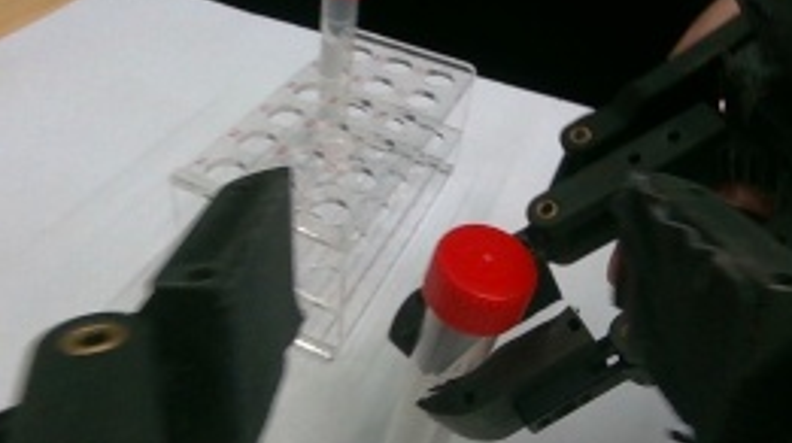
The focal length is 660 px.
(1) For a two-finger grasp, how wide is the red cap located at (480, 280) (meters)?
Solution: 0.021 meters
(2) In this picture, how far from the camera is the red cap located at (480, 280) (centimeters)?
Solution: 12.8 centimeters
